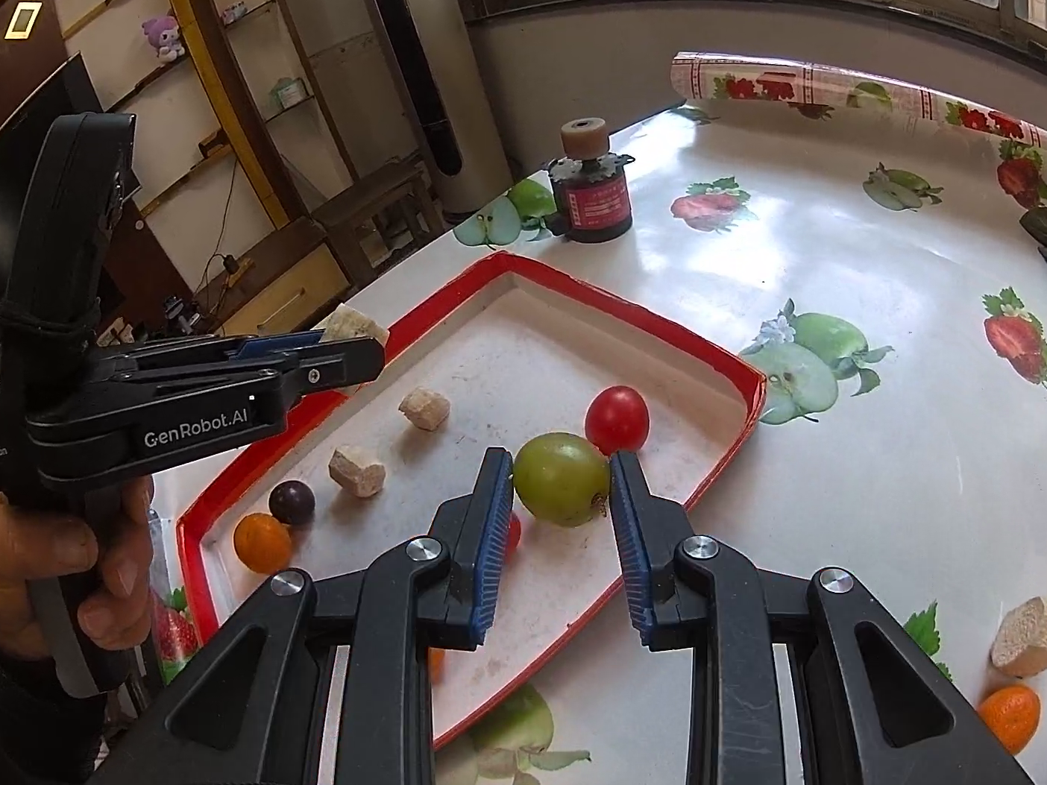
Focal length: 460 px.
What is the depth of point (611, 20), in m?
1.28
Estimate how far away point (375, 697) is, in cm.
4.5
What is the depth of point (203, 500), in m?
0.22
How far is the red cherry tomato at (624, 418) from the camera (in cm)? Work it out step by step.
Actual size ≈ 2.9 cm
Endpoints: (585, 425), (649, 415)
Size in the image = √((649 - 585)² + (425 - 415)²) = 65 px
Depth = focal length · actual size / size in the image = 460 · 2.9 / 65 = 20.5 cm
